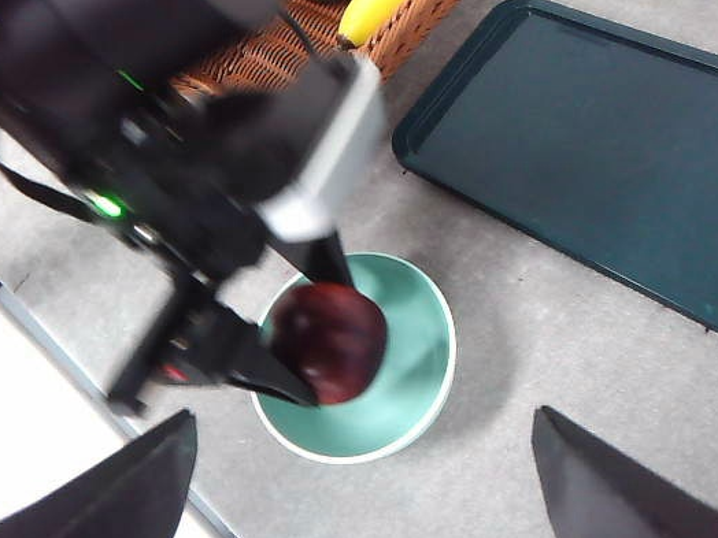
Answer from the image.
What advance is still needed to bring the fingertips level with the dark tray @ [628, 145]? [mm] Looks like 291 mm.
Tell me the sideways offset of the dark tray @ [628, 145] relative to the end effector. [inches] About 6.5 in to the right.
